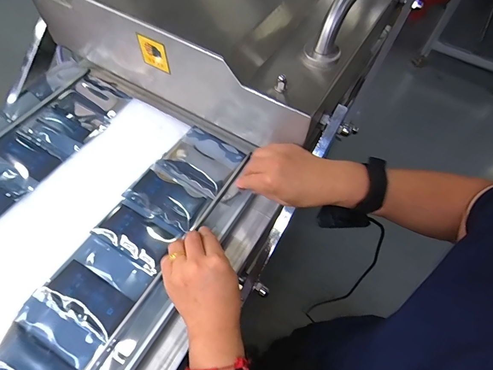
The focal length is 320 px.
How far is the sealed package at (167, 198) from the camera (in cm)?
46.0
